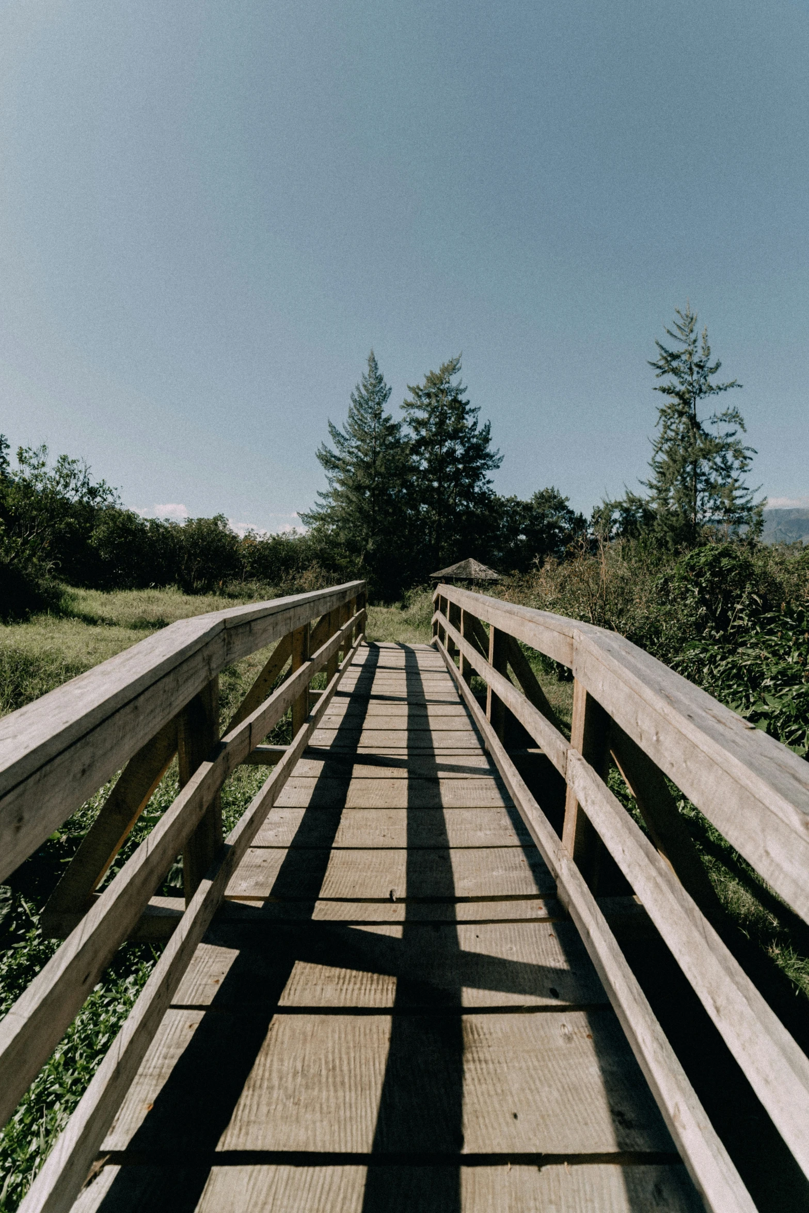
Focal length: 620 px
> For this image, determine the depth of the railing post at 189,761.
Roughly 192.8 cm from the viewpoint.
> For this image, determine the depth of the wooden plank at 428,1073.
Roughly 158.1 cm from the viewpoint.
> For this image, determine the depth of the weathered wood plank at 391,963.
Roughly 194.5 cm from the viewpoint.
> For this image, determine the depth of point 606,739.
Roughly 204.1 cm from the viewpoint.
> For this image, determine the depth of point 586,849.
Roughly 209.2 cm from the viewpoint.
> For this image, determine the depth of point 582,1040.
Roughly 166.9 cm from the viewpoint.
